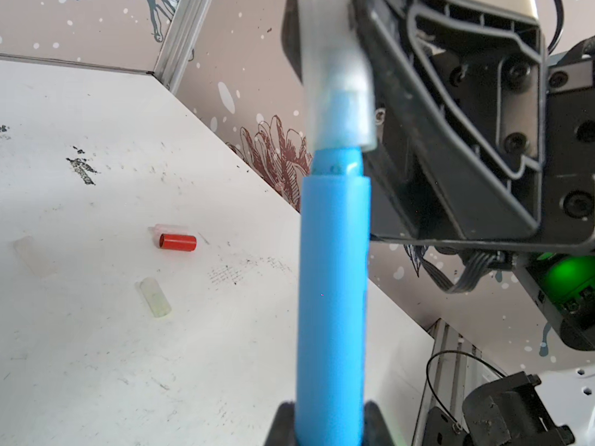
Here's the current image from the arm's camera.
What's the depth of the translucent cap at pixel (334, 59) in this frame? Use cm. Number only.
7.1
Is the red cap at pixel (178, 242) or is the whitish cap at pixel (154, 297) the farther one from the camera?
red cap
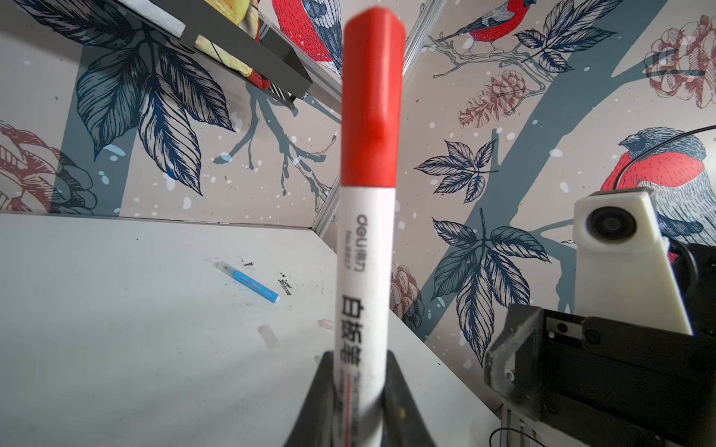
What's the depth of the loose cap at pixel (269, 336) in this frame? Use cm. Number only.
42.0
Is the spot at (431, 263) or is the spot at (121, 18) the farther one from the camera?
spot at (431, 263)
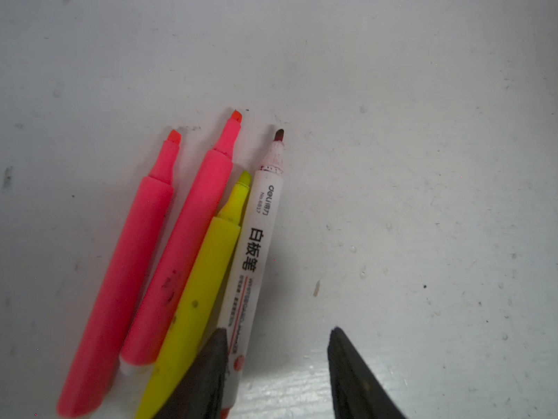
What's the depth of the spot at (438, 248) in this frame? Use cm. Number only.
14.6
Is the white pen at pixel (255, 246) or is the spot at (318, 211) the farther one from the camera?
spot at (318, 211)
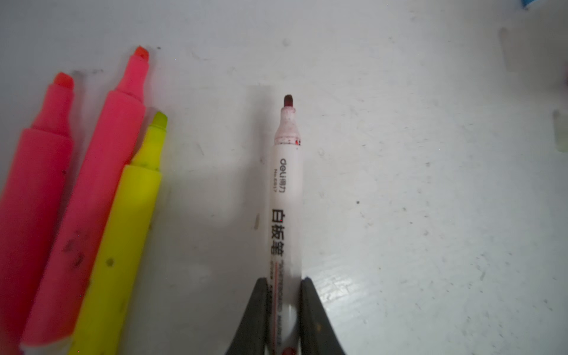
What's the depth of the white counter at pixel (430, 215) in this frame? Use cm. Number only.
14.8
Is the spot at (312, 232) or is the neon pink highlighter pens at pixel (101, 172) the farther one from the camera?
spot at (312, 232)
